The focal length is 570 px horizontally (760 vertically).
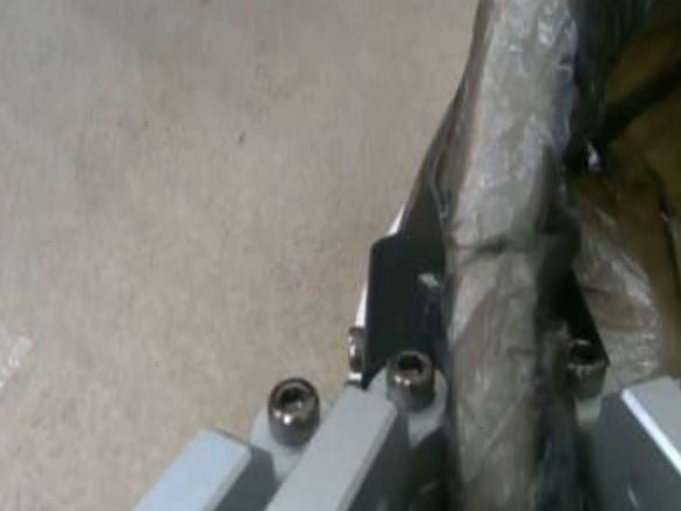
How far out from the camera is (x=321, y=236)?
50.5cm

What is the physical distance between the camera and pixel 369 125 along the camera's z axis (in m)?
0.546

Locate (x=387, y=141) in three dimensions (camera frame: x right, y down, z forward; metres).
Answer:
(0.046, -0.081, 0.538)

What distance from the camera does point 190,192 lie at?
0.534m

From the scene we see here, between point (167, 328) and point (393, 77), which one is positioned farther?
point (393, 77)

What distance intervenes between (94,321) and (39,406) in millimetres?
62

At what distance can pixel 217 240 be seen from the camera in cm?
51.2

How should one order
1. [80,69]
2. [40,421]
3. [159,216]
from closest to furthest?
[40,421] → [159,216] → [80,69]

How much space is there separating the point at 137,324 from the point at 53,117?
0.204m

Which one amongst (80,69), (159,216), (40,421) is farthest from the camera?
(80,69)

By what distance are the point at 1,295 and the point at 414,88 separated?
393mm

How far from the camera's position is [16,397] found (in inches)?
18.58

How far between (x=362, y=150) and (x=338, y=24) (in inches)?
5.03

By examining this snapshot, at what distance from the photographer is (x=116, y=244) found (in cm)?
51.9

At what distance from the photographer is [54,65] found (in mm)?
603

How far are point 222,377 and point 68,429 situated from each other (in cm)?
11.9

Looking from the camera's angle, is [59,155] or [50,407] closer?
[50,407]

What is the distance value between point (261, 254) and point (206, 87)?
160mm

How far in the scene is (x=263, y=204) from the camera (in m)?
0.523

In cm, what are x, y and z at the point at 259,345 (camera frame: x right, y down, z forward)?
(-6.3, 5.4, 47.1)

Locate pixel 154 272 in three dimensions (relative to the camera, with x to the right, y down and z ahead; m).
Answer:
(-0.157, 0.011, 0.505)

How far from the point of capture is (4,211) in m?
0.541

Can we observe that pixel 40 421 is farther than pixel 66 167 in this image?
No
